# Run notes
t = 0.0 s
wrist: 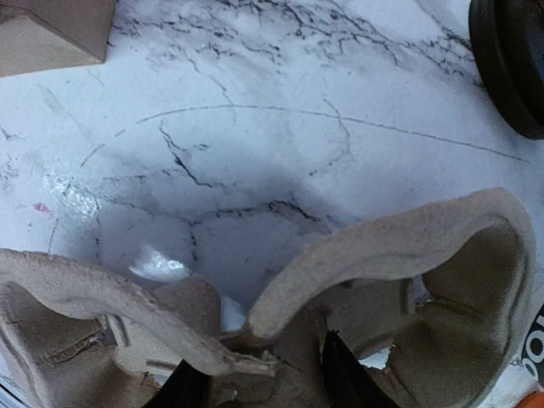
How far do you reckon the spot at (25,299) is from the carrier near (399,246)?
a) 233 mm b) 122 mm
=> b
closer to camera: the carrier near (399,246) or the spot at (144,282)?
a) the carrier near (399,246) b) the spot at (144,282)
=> a
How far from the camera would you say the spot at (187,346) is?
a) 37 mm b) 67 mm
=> b
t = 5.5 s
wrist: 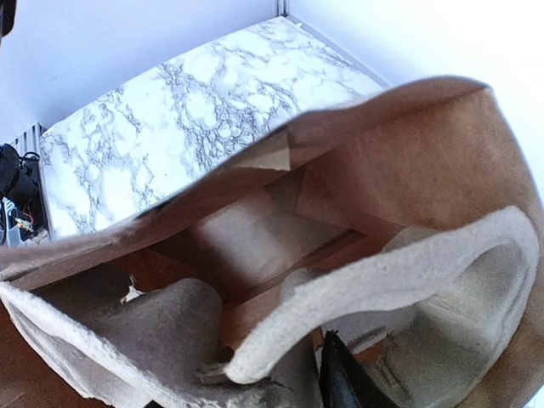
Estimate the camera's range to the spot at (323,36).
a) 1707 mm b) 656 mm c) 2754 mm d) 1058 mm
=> b
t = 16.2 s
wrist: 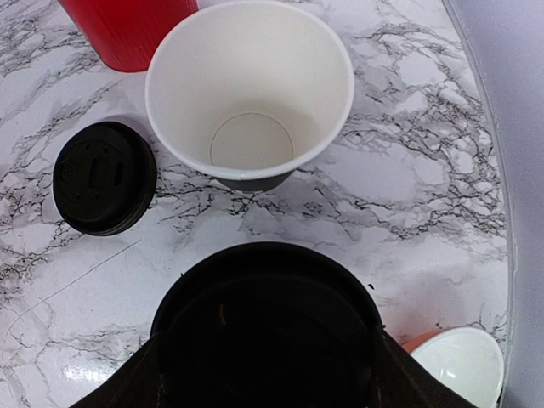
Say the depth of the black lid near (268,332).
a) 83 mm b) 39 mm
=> a
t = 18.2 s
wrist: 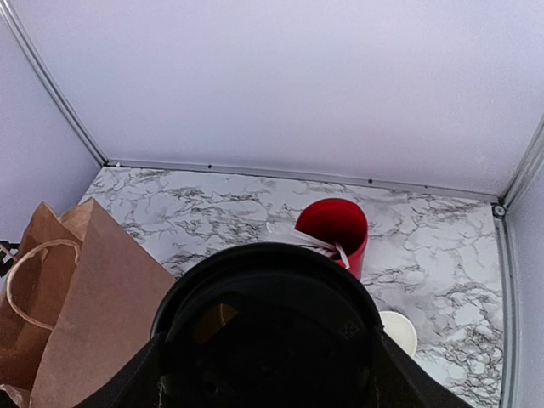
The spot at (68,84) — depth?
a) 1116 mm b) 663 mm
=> b
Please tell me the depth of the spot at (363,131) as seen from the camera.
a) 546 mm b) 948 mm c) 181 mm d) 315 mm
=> a
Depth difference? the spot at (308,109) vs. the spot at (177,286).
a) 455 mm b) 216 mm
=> a
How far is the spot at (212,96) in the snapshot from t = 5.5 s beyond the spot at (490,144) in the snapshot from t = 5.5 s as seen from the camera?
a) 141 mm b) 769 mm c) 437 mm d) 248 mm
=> c
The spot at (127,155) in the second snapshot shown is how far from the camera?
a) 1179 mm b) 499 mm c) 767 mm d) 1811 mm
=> b
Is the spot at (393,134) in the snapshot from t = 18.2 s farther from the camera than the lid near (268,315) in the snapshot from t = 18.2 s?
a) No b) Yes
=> b
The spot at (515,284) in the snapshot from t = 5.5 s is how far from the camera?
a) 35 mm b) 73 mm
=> b
